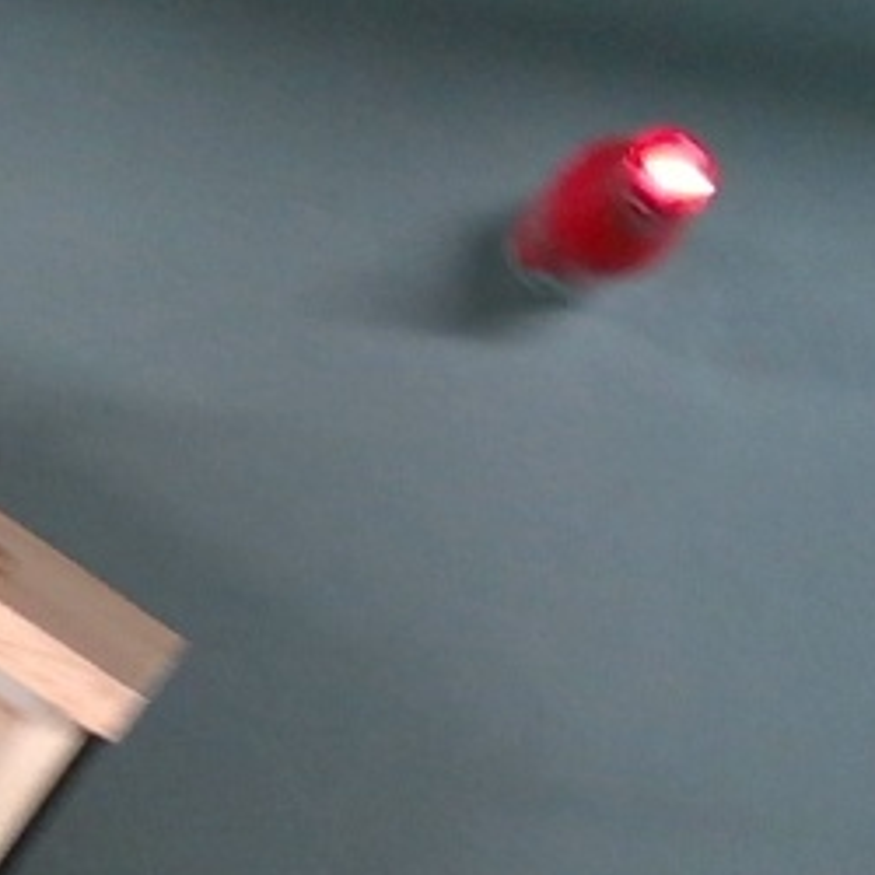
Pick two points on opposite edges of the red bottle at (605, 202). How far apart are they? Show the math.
Real size ≈ 5.3 cm
Opposite edges: (567, 164), (661, 258)
Size in pixels = √((661 − 567)² + (258 − 164)²) = 133 px
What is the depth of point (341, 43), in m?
0.618
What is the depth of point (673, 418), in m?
0.640
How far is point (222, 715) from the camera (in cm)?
65.8
